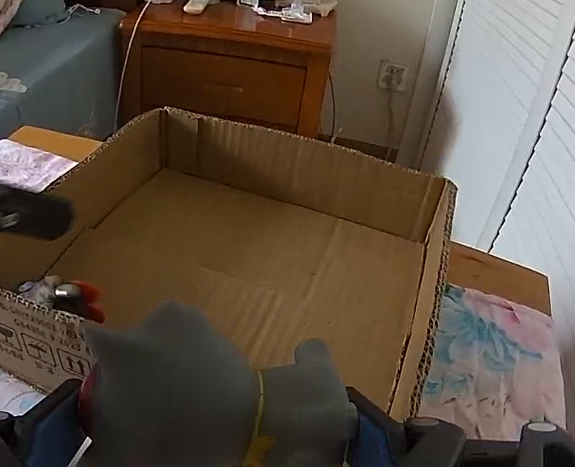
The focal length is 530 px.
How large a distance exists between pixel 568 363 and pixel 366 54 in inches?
45.72

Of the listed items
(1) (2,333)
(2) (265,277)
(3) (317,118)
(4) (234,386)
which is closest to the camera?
(4) (234,386)

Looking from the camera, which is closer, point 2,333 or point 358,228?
point 2,333

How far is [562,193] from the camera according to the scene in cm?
61.0

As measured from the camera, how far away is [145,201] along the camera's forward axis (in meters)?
0.424

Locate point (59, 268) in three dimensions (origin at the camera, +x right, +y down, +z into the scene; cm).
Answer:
(-15.5, 2.3, 34.3)

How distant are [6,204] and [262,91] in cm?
104.7

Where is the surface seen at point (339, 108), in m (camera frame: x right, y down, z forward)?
(0.162, -0.376, 1.585)

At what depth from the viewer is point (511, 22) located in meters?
0.913

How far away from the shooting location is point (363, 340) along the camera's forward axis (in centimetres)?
33.6

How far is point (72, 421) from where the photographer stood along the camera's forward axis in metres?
0.108

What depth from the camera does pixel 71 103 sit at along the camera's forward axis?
3.206 ft

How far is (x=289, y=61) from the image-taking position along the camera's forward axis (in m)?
1.116

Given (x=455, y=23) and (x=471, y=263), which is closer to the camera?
(x=471, y=263)

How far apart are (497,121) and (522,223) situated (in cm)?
30.0

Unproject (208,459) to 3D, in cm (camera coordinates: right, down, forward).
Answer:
(-1.7, 5.1, 11.2)

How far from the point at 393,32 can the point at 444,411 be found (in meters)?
1.323

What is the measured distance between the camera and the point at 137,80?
117.0 cm

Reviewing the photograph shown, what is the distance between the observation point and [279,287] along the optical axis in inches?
14.42

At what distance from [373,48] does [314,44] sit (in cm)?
44.2

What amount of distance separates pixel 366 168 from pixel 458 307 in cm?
12.8

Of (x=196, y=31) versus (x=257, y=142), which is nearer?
(x=257, y=142)

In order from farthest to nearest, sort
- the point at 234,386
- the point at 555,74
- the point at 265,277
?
the point at 555,74
the point at 265,277
the point at 234,386
